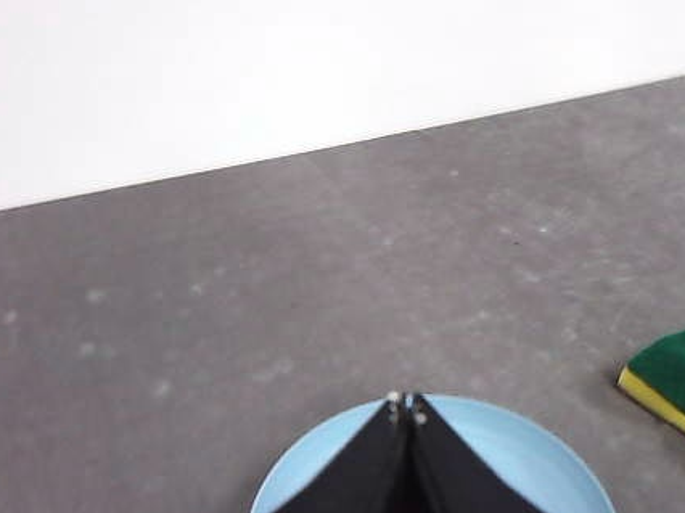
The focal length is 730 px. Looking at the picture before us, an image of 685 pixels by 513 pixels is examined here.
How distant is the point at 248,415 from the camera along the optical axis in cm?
50.8

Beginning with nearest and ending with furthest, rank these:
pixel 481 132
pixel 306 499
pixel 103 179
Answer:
pixel 306 499 → pixel 103 179 → pixel 481 132

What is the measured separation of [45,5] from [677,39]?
81.2 cm

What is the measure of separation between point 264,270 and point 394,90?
330mm

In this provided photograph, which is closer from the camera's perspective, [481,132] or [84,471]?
[84,471]

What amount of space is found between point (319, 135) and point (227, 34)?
15.9cm

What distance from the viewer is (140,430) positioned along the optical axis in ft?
1.641

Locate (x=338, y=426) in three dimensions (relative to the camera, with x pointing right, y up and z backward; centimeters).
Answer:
(-0.2, -10.8, -46.1)

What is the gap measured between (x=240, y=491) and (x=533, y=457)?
18.1cm

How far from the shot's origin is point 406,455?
10.8cm

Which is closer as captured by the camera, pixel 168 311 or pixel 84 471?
pixel 84 471

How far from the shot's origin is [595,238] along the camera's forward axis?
69.0cm

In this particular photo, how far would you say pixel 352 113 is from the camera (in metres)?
0.869

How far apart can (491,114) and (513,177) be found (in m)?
0.177

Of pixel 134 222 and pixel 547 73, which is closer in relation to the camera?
pixel 134 222

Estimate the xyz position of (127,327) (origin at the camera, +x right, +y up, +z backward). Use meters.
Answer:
(-0.169, -0.056, -0.597)

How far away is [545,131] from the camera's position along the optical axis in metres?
0.908

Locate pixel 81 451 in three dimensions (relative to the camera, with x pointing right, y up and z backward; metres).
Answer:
(-0.167, -0.126, -0.487)

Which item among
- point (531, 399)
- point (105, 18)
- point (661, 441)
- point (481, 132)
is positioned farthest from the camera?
point (481, 132)

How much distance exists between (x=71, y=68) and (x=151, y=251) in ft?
0.639

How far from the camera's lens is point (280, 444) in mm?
483

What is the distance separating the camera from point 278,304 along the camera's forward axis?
616 mm

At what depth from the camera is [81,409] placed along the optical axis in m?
0.519
